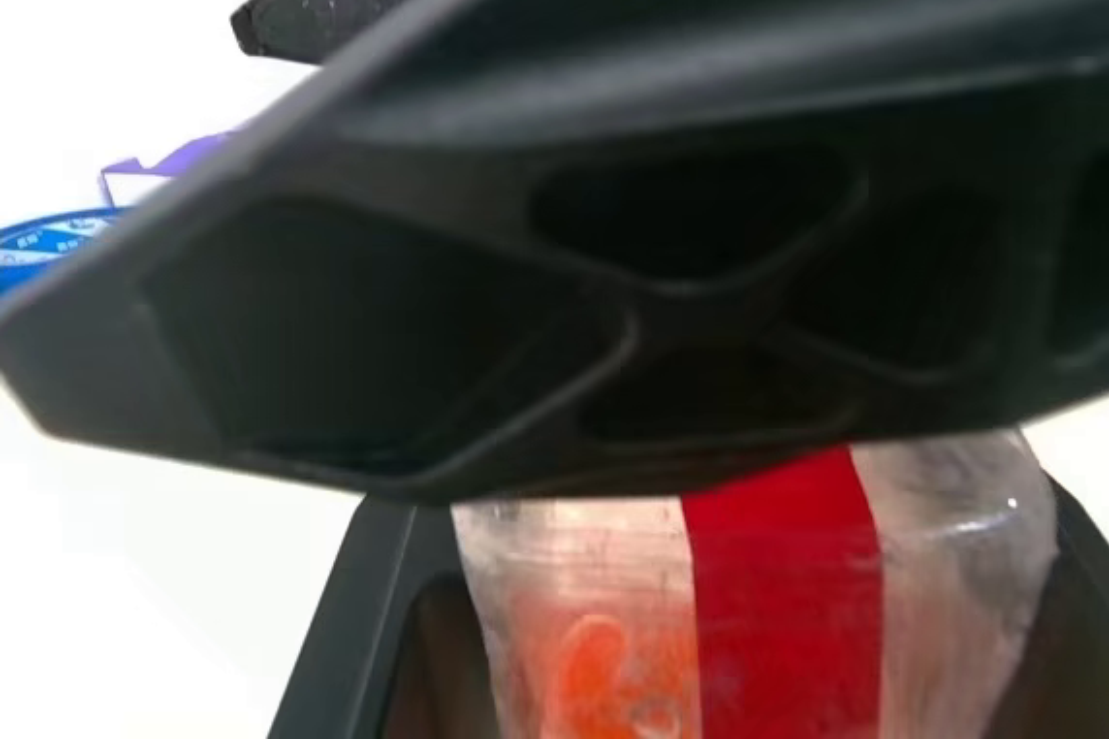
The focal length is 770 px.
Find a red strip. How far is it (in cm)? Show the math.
Position in the image: (782, 540)
Opposite edges: (696, 607), (881, 591)
Size in the image = √((881 − 696)² + (607 − 591)²) = 186 px
Actual size ≈ 1.4 cm
Distance = focal length × actual size / size in the image = 770 × 1.4 / 186 = 5.8 cm
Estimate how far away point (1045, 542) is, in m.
0.062
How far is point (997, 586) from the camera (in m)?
0.060
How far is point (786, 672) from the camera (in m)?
0.058
